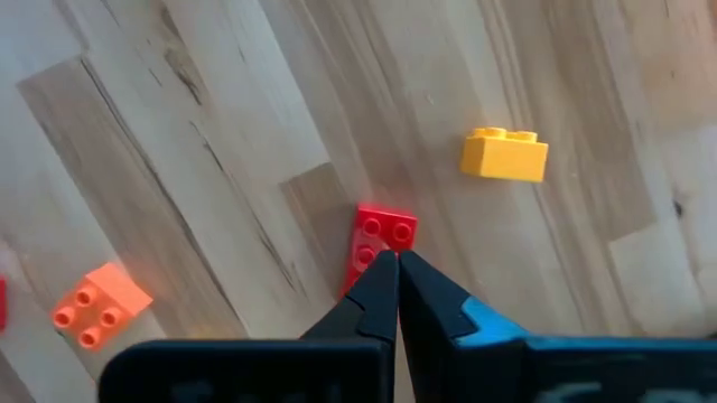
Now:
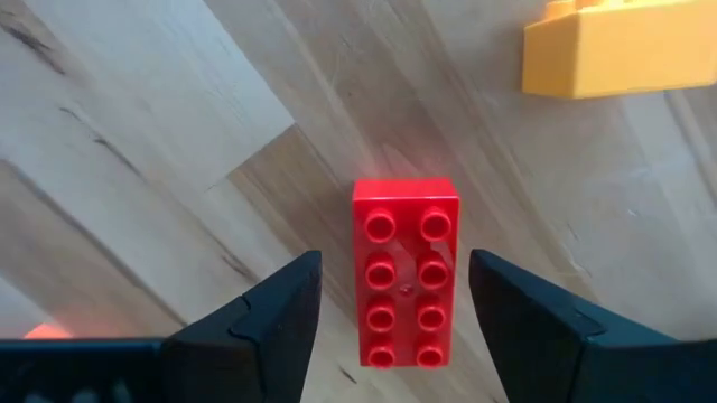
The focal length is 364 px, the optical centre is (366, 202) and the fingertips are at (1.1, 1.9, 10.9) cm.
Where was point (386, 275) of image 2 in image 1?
[370, 257]
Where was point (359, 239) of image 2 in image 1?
[358, 232]
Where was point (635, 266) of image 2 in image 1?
[511, 285]
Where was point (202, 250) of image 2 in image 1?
[248, 232]
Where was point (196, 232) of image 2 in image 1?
[248, 217]
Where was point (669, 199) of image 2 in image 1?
[532, 247]
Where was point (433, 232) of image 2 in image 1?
[400, 236]
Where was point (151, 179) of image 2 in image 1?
[228, 173]
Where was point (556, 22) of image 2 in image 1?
[476, 139]
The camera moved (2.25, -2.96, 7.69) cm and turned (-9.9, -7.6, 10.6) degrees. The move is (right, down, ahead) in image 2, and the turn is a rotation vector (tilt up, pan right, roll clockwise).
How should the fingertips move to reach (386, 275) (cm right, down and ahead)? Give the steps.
Match in image 1: (370, 257)
Lens distortion: small
Without the rotation = (370, 257) rotated by (9.9, 7.6, -10.6) degrees = (422, 188)
Parallax in y = 188 - 275 = -87 px
Pixels from centre = 188 - 202 = -14 px
Depth = (focal length · move down - pixels from centre · move ahead) / parallax = (364 · (-2.96) - (-14) · 7.69) / (-87) = (-1077.44 - (-107.66)) / (-87) = -969.78 / (-87) = 11.1 cm
Right of the camera = (x - centre x) · depth / focal length = (386 - 366) · 11.1 / 364 = 0.6 cm
Down from the camera = (y - centre y) · depth / focal length = (275 - 202) · 11.1 / 364 = 2.2 cm
From the fingertips = (right, down, depth) - fingertips = (0.6, 2.2, 11.1) - (1.1, 1.9, 10.9) = (-0.5, 0.3, 0.2) cm
If I closed now, would that point be between the fingertips? yes
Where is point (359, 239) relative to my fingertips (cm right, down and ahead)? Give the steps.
Match in image 1: (358, 232)
Lens distortion: small
Without the rotation = (358, 232) rotated by (9.9, 7.6, -10.6) degrees = (406, 166)
Parallax in y = 166 - 239 = -73 px
Pixels from centre = 166 - 202 = -36 px
Depth = (focal length · move down - pixels from centre · move ahead) / parallax = (364 · (-2.96) - (-36) · 7.69) / (-73) = (-1077.44 - (-276.84)) / (-73) = -800.6 / (-73) = 11.0 cm
Right of the camera = (x - centre x) · depth / focal length = (359 - 366) · 11.0 / 364 = -0.2 cm
Down from the camera = (y - centre y) · depth / focal length = (239 - 202) · 11.0 / 364 = 1.1 cm
From the fingertips = (right, down, depth) - fingertips = (-0.2, 1.1, 11.0) - (1.1, 1.9, 10.9) = (-1.3, -0.8, 0.1) cm
If I closed now, would that point be between the fingertips? yes
